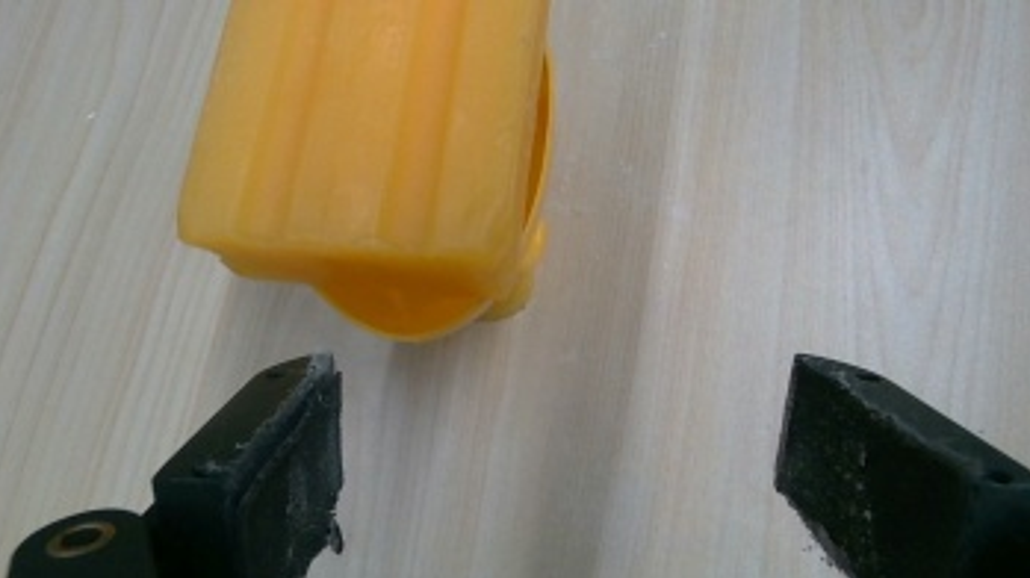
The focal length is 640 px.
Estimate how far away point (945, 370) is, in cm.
18.8
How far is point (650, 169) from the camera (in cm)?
21.5
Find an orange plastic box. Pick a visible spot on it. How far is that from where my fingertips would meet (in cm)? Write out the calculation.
Where the fingertips would meet: pixel (559, 396), depth ≈ 11.4 cm
Orange plastic box: pixel (364, 184), depth ≈ 12.8 cm
Ahead = object depth − fingertip depth = 12.8 − 11.4 = 1.4 cm
Right of the fingertips ≈ -3.8 cm
Down from the fingertips ≈ -4.2 cm
Total distance = √(ahead² + right² + down²) = √(1.4² + (-3.8)² + (-4.2)²) = 5.8 cm
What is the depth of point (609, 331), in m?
0.204
